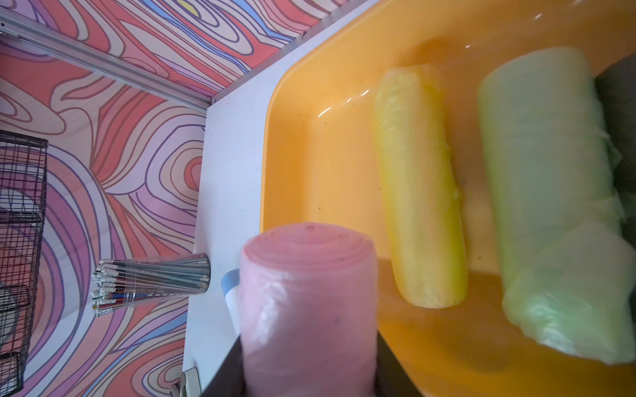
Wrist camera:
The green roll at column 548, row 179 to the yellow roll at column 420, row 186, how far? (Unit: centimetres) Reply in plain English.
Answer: The real-world distance between the green roll at column 548, row 179 and the yellow roll at column 420, row 186 is approximately 6.3 centimetres.
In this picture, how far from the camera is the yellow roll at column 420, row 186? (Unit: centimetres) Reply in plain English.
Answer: The distance from the camera to the yellow roll at column 420, row 186 is 16.1 centimetres.
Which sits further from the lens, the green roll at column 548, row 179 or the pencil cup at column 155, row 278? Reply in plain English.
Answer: Ranking the pencil cup at column 155, row 278 and the green roll at column 548, row 179 by depth, the farther comes out as the pencil cup.
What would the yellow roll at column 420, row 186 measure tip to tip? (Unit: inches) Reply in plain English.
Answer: The estimated length of the yellow roll at column 420, row 186 is 6.6 inches.
